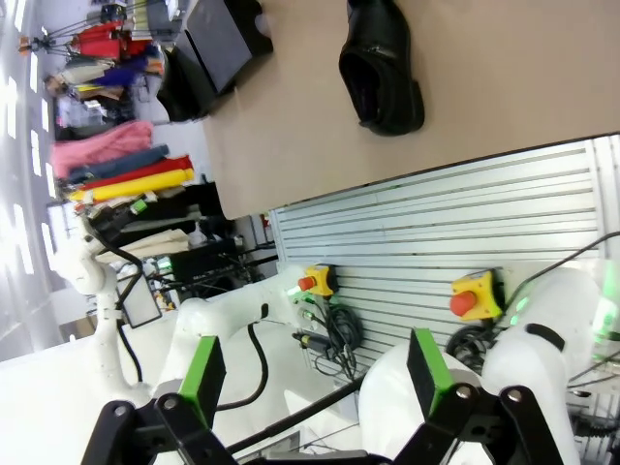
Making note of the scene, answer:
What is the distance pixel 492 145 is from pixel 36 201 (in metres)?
4.997

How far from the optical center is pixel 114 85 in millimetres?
4180

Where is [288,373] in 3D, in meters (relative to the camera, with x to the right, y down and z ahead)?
(-0.089, 0.514, 1.279)

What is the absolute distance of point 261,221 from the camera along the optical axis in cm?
285.9

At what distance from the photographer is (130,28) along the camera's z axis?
365.4cm

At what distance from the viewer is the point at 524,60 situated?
335 mm

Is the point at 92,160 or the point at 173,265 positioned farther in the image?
the point at 173,265

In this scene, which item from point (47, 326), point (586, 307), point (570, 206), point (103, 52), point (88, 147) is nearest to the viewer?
point (586, 307)

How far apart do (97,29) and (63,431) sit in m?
4.656

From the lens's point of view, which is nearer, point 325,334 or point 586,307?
point 586,307

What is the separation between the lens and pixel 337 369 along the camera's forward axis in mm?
1096

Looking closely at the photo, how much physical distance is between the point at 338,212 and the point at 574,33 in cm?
70.9

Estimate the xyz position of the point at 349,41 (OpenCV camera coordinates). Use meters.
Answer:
(0.056, -0.294, 0.466)

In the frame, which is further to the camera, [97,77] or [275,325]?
[97,77]

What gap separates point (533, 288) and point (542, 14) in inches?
16.59

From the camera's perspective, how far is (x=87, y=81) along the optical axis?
3.786 m

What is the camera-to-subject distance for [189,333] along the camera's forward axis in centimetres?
87.7

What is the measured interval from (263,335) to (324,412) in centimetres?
38.9

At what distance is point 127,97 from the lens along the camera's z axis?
5297 millimetres

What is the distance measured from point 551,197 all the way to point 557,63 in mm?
236

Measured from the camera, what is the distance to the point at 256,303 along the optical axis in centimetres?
100.1

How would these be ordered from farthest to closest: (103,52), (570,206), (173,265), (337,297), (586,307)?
(103,52)
(173,265)
(337,297)
(570,206)
(586,307)

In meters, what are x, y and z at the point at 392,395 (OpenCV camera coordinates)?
(0.076, 0.146, 0.300)
